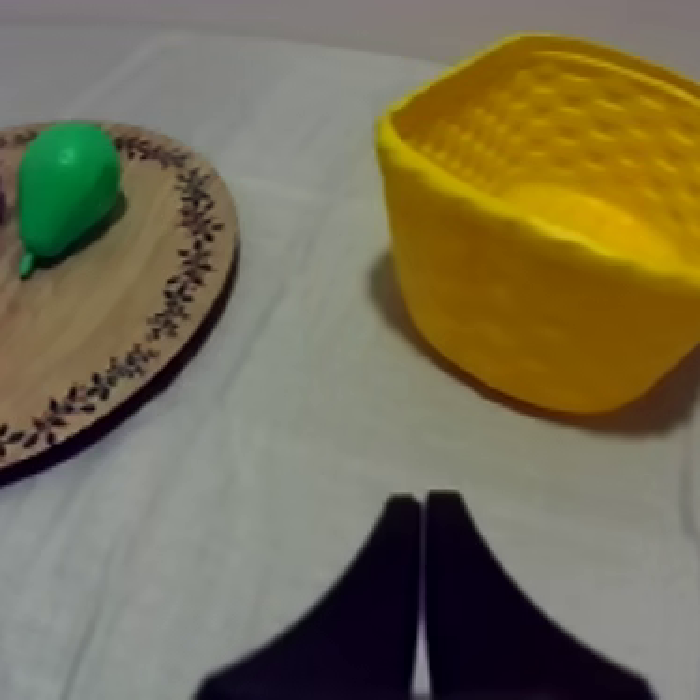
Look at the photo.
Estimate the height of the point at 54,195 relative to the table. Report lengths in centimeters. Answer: 4.0cm
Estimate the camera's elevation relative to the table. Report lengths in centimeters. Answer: 26.1cm
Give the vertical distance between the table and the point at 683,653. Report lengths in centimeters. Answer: 0.0cm
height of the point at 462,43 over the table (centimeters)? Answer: 2.0cm
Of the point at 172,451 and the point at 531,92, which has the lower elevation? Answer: The point at 172,451
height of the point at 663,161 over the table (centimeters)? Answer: 5.0cm
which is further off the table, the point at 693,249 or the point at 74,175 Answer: The point at 74,175
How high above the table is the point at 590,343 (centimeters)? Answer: 5.8cm
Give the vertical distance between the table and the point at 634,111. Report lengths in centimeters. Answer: 7.3cm
